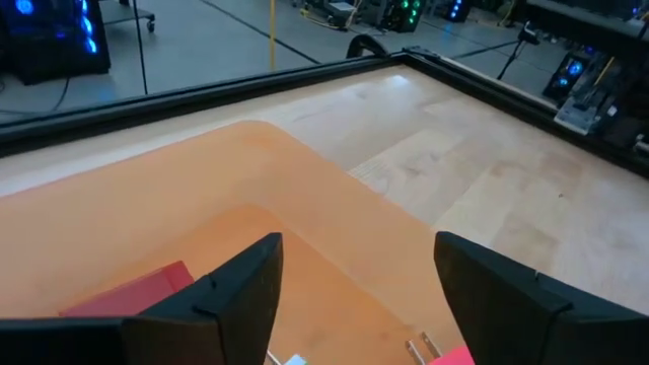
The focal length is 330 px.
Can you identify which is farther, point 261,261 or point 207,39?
point 207,39

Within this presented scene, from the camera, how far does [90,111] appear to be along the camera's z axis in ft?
0.92

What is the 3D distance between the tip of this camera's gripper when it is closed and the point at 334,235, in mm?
145

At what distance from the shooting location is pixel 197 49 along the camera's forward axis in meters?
2.68

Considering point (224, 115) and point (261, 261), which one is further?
point (224, 115)

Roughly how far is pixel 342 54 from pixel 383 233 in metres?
3.43

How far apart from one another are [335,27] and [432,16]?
2342 mm

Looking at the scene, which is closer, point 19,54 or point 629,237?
point 629,237

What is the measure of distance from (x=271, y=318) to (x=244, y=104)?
0.33 meters

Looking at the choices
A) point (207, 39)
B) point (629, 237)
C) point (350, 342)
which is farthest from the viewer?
point (207, 39)

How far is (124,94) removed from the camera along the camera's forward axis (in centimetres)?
193.9

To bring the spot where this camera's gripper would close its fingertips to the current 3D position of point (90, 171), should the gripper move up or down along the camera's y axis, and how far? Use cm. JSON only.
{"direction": "up", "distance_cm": 3.0}

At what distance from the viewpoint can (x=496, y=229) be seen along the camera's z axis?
0.30 meters

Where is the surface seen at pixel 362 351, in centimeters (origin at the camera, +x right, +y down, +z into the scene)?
(2.0, 9.5, 18.8)

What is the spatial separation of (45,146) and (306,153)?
21.5 cm

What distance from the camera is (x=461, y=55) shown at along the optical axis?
429.2 centimetres

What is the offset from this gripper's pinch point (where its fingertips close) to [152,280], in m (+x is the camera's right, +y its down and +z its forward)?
(-0.094, 0.026, 0.047)

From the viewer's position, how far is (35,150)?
252 mm

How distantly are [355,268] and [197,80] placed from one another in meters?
2.36

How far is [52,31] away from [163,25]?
125.6 cm

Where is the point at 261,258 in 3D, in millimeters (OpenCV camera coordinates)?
(-17, 19, 86)

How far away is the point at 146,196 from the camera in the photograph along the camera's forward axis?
24.0 centimetres

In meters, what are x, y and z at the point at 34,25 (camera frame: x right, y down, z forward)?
(-1.578, -0.866, 1.759)

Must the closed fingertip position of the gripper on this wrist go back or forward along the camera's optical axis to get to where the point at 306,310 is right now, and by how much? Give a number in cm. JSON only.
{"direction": "forward", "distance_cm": 9.1}

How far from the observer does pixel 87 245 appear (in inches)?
7.78

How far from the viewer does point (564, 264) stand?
286mm

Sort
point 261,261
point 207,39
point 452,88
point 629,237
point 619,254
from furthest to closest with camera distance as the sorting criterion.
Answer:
point 207,39
point 452,88
point 629,237
point 619,254
point 261,261
